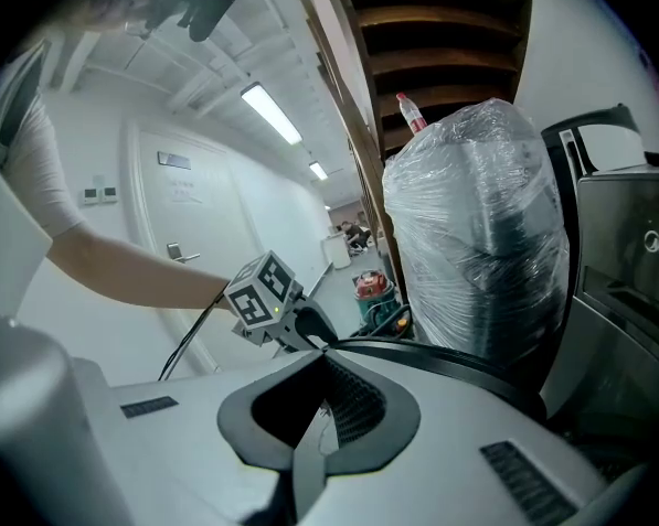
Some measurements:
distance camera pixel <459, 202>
~36.2 centimetres
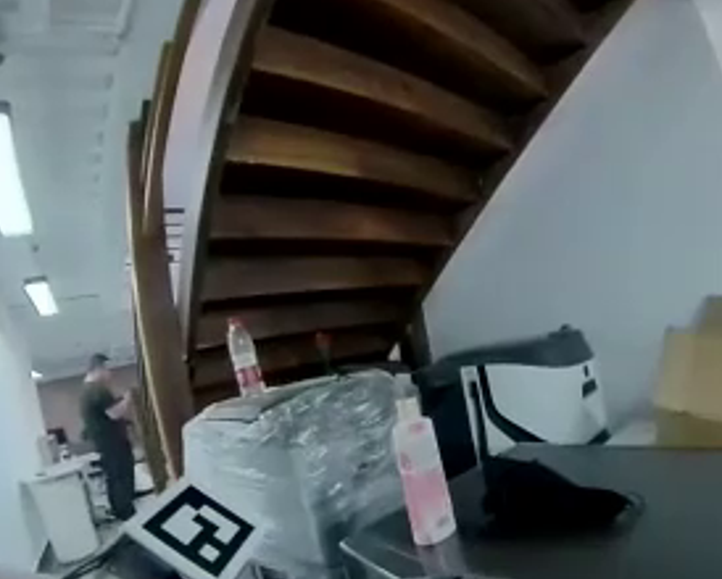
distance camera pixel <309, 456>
~86.8 centimetres
